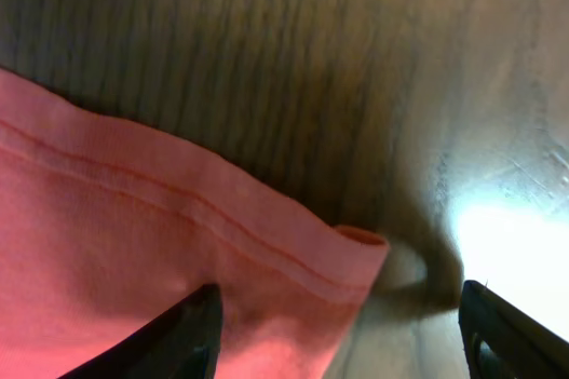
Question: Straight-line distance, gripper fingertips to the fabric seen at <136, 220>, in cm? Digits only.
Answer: 5.9

